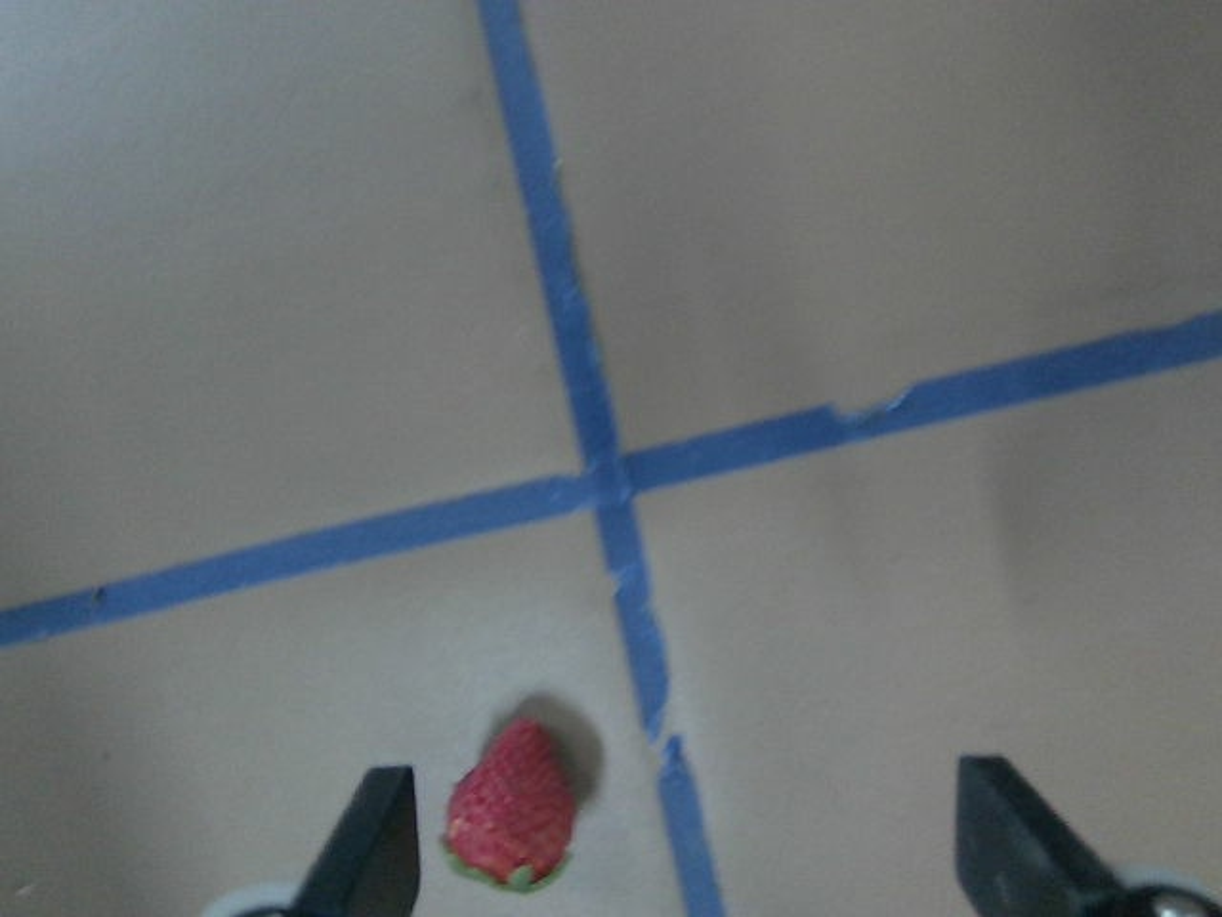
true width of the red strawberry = 2.8 cm.
